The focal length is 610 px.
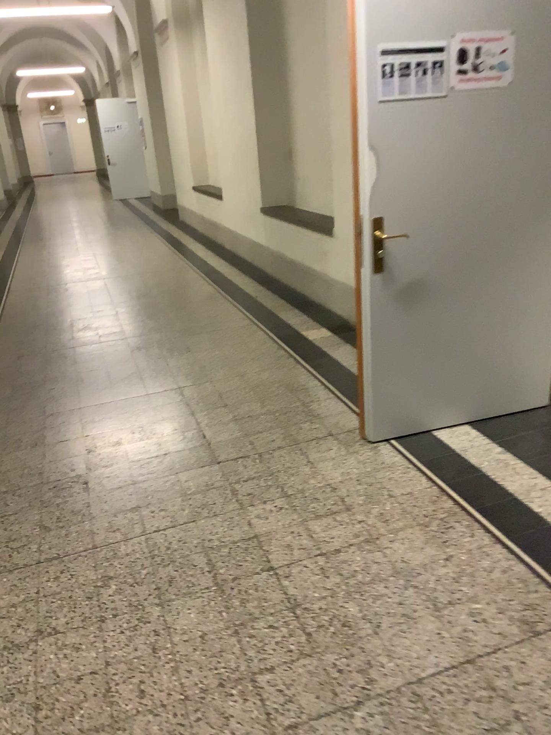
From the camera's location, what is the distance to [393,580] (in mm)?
2061

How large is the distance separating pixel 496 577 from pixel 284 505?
861 mm

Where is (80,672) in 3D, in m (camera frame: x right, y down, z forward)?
(-0.57, 0.92, 1.80)

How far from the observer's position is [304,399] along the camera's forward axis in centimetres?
343

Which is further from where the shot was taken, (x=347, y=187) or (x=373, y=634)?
(x=347, y=187)

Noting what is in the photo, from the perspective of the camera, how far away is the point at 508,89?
8.26 ft

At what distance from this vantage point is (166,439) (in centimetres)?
311

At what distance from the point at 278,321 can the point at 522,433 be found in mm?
2314

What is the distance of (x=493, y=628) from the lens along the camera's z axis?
1829 mm

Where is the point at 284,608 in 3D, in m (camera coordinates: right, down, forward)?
(0.03, 0.81, 1.98)

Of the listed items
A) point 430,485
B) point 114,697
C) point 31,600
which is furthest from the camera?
point 430,485

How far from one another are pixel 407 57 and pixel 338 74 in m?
2.02

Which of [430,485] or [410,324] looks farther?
[410,324]

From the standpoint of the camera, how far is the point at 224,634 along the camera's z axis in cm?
189

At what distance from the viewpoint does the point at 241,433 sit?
311 centimetres

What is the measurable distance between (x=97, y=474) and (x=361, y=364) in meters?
1.33

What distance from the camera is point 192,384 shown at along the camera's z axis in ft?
12.3

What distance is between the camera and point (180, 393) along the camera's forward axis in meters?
3.64

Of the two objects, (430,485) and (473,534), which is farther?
(430,485)

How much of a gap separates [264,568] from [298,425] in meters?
1.07

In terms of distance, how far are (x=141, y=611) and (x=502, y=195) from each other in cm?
222

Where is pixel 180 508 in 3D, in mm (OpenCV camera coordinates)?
(-391, 622, 2545)

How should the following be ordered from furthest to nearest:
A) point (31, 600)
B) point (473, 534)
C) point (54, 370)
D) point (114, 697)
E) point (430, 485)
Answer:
point (54, 370), point (430, 485), point (473, 534), point (31, 600), point (114, 697)
